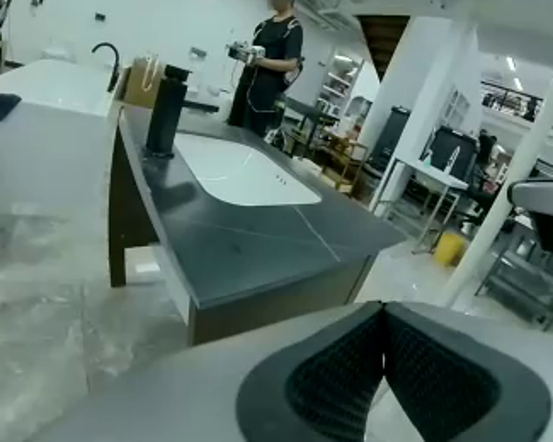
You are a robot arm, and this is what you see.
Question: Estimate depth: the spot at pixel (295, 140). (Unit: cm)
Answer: 351.2 cm

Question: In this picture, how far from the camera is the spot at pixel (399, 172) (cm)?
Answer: 250.0 cm

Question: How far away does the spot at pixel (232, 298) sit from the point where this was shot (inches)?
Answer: 11.4 in

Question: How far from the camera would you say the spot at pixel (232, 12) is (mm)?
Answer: 3770 mm

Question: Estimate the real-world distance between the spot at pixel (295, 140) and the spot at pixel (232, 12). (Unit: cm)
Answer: 266.4 cm

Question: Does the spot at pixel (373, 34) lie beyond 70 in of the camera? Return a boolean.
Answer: True

